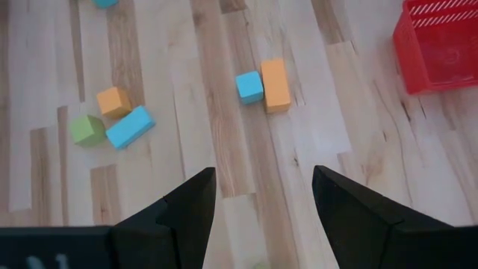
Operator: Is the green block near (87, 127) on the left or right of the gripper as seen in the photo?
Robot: left
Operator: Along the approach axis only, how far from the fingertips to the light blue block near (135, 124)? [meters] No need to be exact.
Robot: 0.21 m
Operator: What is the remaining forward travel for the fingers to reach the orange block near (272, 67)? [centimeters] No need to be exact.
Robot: 22 cm
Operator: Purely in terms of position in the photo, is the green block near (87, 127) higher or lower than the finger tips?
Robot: higher
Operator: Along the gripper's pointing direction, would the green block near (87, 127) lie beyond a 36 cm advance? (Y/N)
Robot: N
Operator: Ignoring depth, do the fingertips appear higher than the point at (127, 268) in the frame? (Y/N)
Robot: Y
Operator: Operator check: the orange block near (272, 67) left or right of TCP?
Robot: right
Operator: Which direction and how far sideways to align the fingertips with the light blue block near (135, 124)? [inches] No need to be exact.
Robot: 6 in left
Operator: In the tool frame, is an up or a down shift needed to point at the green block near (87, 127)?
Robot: down
